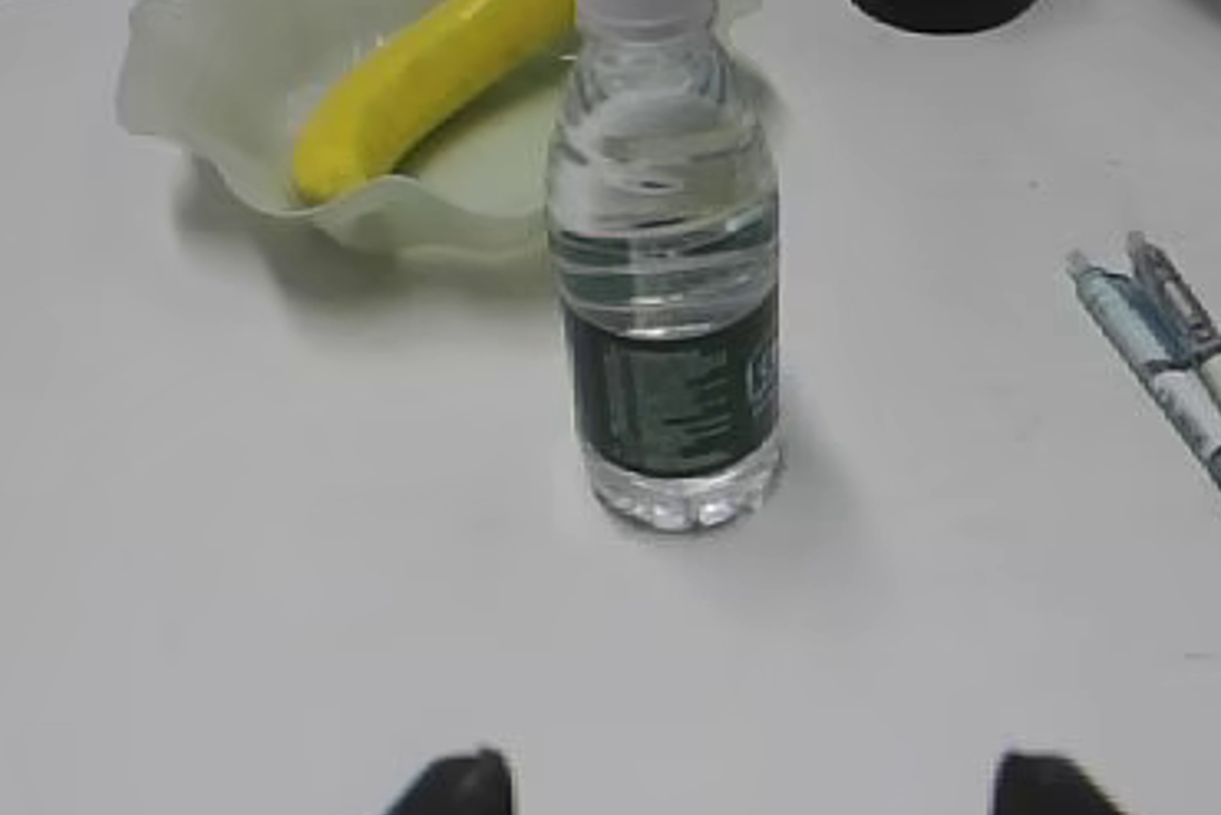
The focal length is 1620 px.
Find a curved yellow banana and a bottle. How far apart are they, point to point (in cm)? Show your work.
Curved yellow banana: pixel (499, 18), depth ≈ 55.9 cm
Bottle: pixel (661, 173), depth ≈ 37.1 cm
Gap across the image ≈ 10.3 cm
Depth gap = 55.9 - 37.1 = 18.8 cm
Straight-line distance = √(gap across the image² + depth gap²) = √(10.3² + 18.8²) = 21.4 cm
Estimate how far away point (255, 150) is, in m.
0.561
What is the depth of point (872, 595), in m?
0.440
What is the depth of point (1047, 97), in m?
0.591
